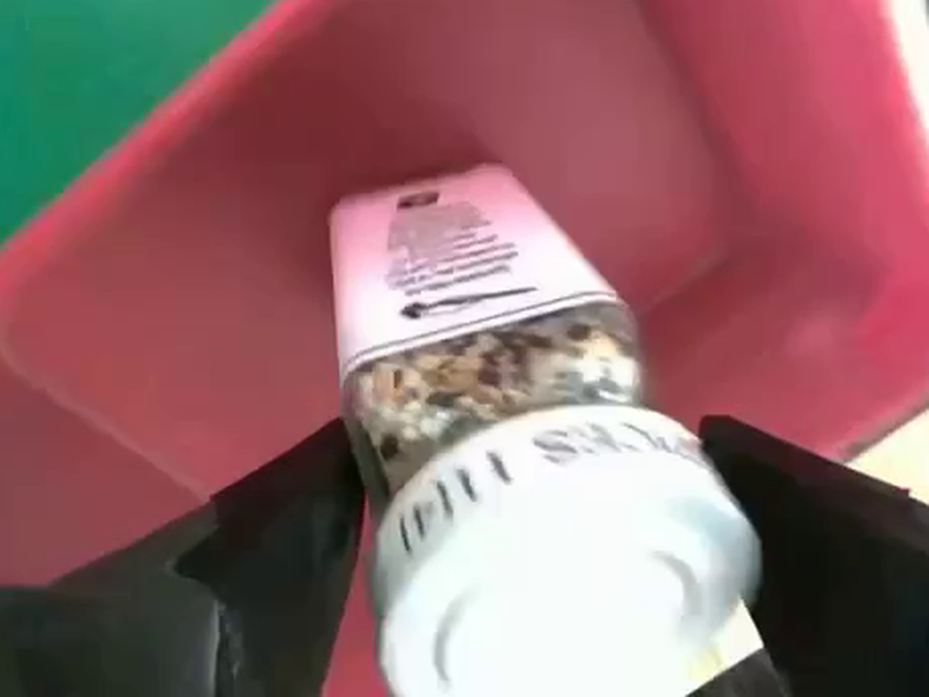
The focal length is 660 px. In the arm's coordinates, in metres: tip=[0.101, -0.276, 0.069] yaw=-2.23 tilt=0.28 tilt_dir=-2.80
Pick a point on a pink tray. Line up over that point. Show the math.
Pink tray: at (775, 189)
Spot straight below the gripper: (540, 447)
Offset right in the image ≈ 0.075 m
Offset up in the image ≈ 0.024 m
Image right, in the arm's axes = (cos(yaw), sin(yaw)) = (cos(-2.23), sin(-2.23)) = (-0.612, -0.790)
Image up, in the arm's axes = (-sin(yaw), cos(yaw)) = (0.790, -0.612)
Move = offset right × image right + offset up × image up = 0.075 × (-0.612, -0.790) + 0.024 × (0.790, -0.612) = (-0.027, -0.074) m
Target = tip + move = (0.101, -0.276) + (-0.027, -0.074) = (0.074, -0.350) m
Distance to move = √((-0.027)² + (-0.074)²) = 0.079 m
Lined up already (within 0.02 m)? 0.079 ≥ 0.02, so no
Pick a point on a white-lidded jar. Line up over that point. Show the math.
White-lidded jar: at (519, 472)
Spot straight below the gripper: (540, 447)
Offset right in the image ≈ -0.013 m
Offset up in the image ≈ 0.022 m (measured in the arm's xy plane; from this camera angle, the point appears below the landing spot)
Image right, in the arm's axes = (cos(yaw), sin(yaw)) = (cos(-2.23), sin(-2.23)) = (-0.612, -0.790)
Image up, in the arm's axes = (-sin(yaw), cos(yaw)) = (0.790, -0.612)
Move = offset right × image right + offset up × image up = -0.013 × (-0.612, -0.790) + 0.022 × (0.790, -0.612) = (0.025, -0.003) m
Target = tip + move = (0.101, -0.276) + (0.025, -0.003) = (0.126, -0.279) m
Distance to move = √(0.025² + (-0.003)²) = 0.025 m
Lined up already (within 0.02 m)? 0.025 ≥ 0.02, so no
